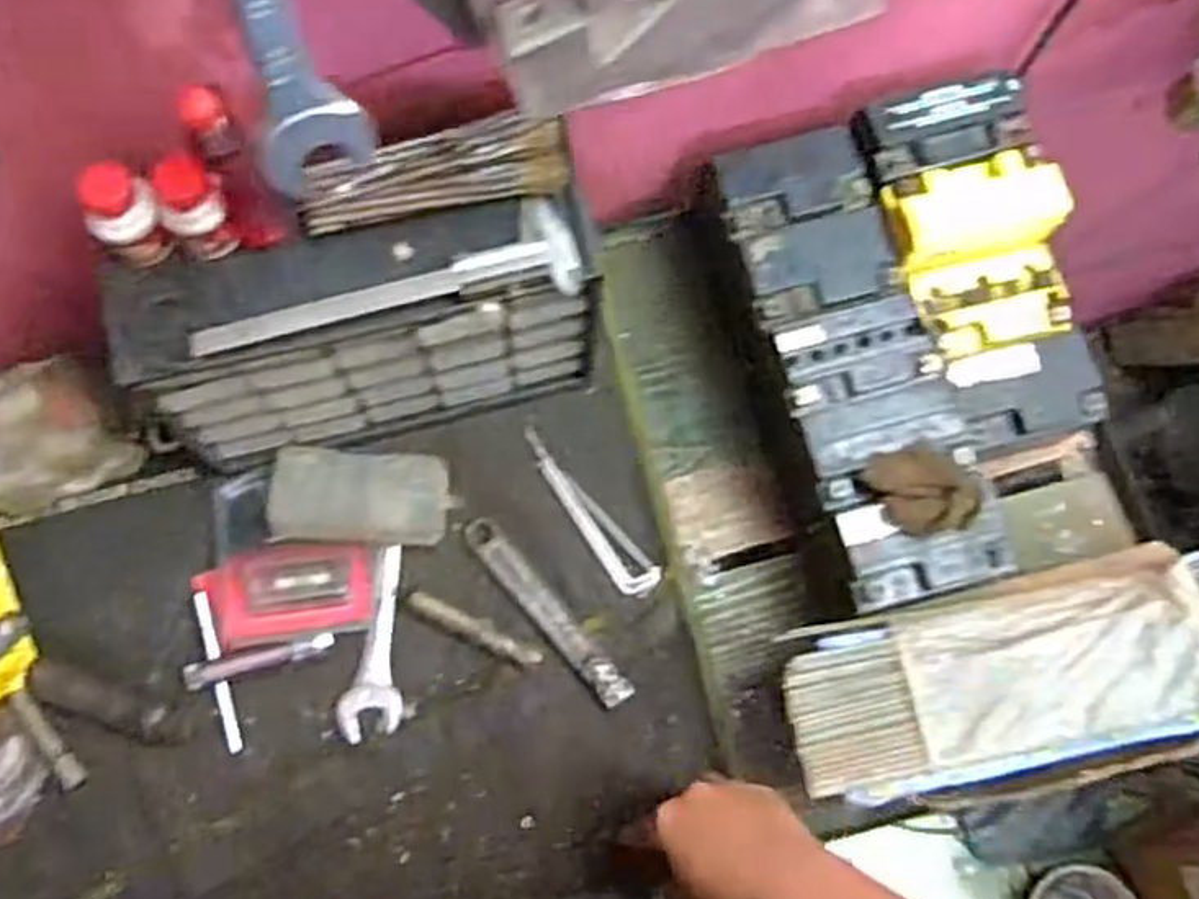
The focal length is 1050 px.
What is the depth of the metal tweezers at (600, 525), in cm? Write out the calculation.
Edges: (523, 435), (660, 585)
Actual size across the view ≈ 15.6 cm
Size in pixels = sqrt((660 - 523)^2 + (585 - 435)^2) = 203 px
Distance from the camera = focal length * actual size / size in pixels = 1050 * 15.6 / 203 = 80.7 cm
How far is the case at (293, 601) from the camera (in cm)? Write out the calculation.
Edges: (193, 600), (374, 565)
Actual size across the view ≈ 13.7 cm
Size in pixels = sqrt((374 - 193)^2 + (600 - 565)^2) = 184 px
Distance from the camera = focal length * actual size / size in pixels = 1050 * 13.7 / 184 = 78.2 cm
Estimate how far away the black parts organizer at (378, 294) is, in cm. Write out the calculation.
Edges: (108, 366), (592, 237)
Actual size across the view ≈ 34.6 cm
Size in pixels = sqrt((592 - 108)^2 + (366 - 237)^2) = 501 px
Distance from the camera = focal length * actual size / size in pixels = 1050 * 34.6 / 501 = 72.5 cm
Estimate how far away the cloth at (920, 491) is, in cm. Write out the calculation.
Edges: (858, 484), (982, 484)
Actual size across the view ≈ 8.3 cm
Size in pixels = 982 - 858 = 124 px
Distance from the camera = focal length * actual size / size in pixels = 1050 * 8.3 / 124 = 70.3 cm
